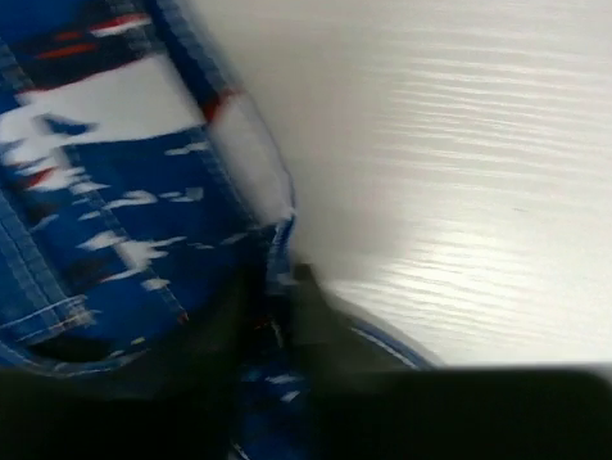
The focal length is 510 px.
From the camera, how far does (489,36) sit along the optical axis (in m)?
0.120

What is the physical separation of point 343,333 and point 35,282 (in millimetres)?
88

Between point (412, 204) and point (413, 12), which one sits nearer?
point (413, 12)

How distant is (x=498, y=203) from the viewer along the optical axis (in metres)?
0.139

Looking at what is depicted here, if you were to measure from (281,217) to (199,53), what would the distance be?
0.046 metres

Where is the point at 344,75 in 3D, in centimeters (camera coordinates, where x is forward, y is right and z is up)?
(12.6, 1.0, 3.9)

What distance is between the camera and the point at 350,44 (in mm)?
123

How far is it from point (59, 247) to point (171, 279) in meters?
0.030

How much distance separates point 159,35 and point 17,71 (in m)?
0.035

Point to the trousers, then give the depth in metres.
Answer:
(72, 157), 0.122 metres

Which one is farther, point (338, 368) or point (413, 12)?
point (413, 12)

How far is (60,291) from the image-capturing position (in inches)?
5.27

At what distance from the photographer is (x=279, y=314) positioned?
0.134 meters

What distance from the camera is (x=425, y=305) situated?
0.154 m

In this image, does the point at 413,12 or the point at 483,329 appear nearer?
the point at 413,12

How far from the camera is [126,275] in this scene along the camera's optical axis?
13.3cm

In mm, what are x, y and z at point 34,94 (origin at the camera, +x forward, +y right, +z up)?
(117, -65, 32)

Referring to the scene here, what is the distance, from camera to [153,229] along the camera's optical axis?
130mm
